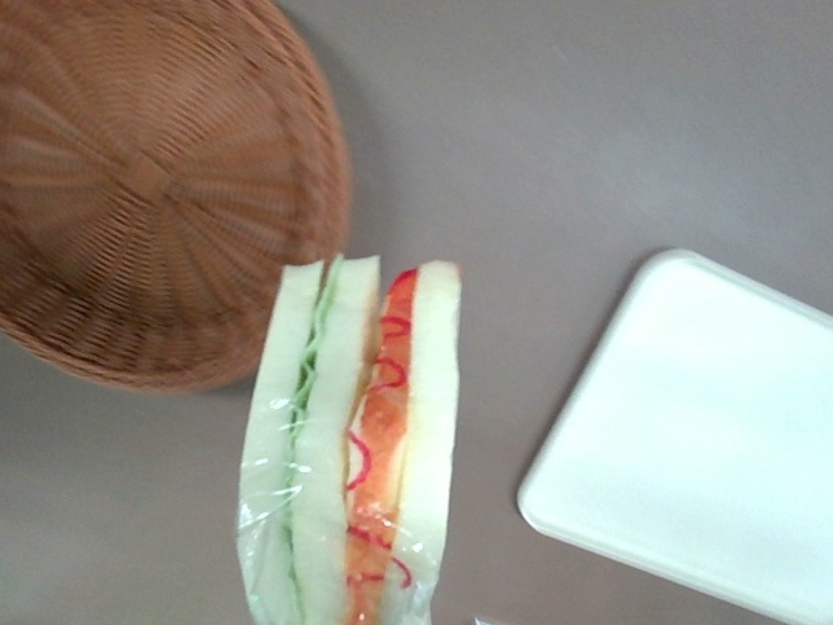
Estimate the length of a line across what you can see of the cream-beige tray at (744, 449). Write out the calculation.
Physical span: about 27.7 cm
Edge pixels: (691, 587), (819, 311)
Apparent span = sqrt((819 - 691)^2 + (587 - 311)^2) = 304 px
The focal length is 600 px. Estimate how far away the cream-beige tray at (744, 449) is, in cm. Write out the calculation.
Distance from the camera = focal length * physical span / apparent span = 600 * 27.7 / 304 = 54.7 cm
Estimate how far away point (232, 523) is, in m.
0.547
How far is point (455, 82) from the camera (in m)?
0.419
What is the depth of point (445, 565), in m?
0.564
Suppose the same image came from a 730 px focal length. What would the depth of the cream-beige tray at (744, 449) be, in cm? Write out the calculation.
Distance from the camera = focal length * physical span / apparent span = 730 * 27.7 / 304 = 66.5 cm
